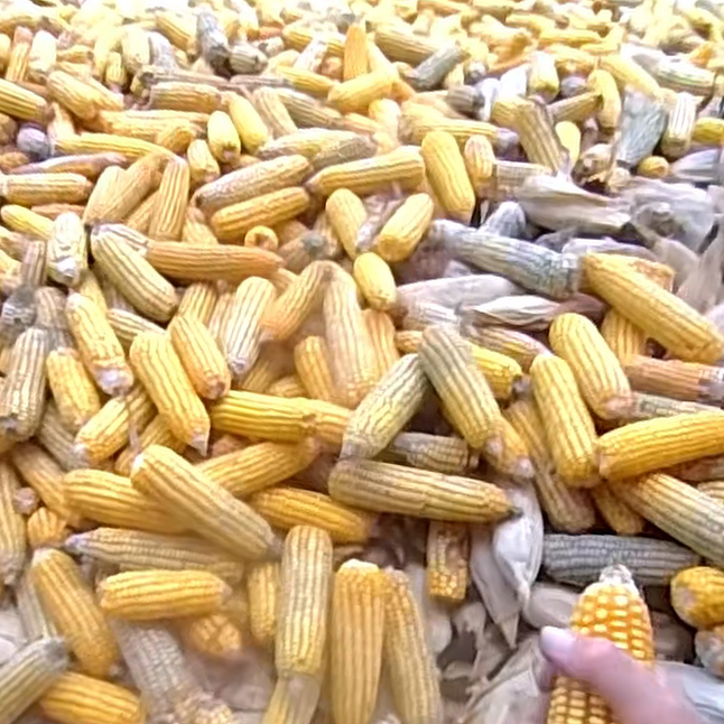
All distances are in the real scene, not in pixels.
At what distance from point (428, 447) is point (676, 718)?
22.70 inches

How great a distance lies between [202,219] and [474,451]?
0.61 meters

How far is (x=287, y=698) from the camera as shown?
80.5 cm

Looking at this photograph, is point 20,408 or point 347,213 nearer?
point 20,408

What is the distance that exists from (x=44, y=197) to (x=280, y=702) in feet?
2.90

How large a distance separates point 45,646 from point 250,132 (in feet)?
2.91

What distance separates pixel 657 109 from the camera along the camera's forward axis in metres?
1.57

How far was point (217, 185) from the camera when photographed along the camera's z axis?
1.28 metres

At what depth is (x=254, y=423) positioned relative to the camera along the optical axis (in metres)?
0.94

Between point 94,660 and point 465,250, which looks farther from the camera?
point 465,250

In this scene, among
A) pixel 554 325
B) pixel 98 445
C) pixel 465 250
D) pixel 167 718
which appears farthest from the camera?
pixel 465 250

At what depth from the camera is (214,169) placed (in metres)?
1.36

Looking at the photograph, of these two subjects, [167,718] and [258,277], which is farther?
[258,277]

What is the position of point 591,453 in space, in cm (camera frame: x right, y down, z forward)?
(23.2, 9.3, 86.1)

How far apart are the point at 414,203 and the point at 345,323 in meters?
0.29

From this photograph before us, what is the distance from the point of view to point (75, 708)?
836 mm

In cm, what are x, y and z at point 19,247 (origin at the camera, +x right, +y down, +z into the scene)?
(-50.1, -16.8, 122.5)

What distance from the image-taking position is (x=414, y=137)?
56.77 inches

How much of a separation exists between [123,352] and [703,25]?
2.27m

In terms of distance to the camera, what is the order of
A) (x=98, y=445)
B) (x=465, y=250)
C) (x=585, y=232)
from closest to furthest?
(x=98, y=445) → (x=465, y=250) → (x=585, y=232)

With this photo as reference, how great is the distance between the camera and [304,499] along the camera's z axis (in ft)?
3.04

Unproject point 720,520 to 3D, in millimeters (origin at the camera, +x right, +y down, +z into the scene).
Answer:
(343, 152, 816)

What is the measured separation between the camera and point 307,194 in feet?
4.27
